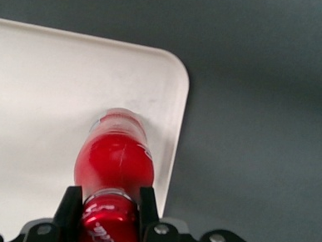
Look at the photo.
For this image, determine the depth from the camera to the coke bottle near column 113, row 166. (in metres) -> 0.171 metres
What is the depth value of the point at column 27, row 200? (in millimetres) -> 322 millimetres
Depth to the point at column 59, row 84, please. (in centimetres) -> 31.7 centimetres
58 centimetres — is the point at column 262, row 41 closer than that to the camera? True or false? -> true
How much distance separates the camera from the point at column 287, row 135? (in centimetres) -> 33.6 centimetres
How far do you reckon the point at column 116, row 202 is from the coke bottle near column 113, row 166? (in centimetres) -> 3.7 centimetres
